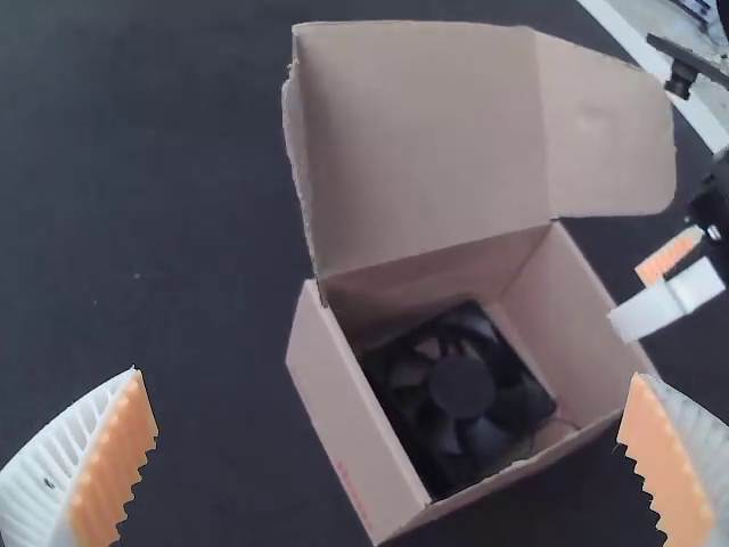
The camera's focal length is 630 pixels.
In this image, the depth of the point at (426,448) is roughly 14.1 inches.
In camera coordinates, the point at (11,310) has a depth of 13.3 inches.
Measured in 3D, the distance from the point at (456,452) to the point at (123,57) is 18.1 inches.
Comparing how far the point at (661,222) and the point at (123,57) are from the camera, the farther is the point at (661,222).
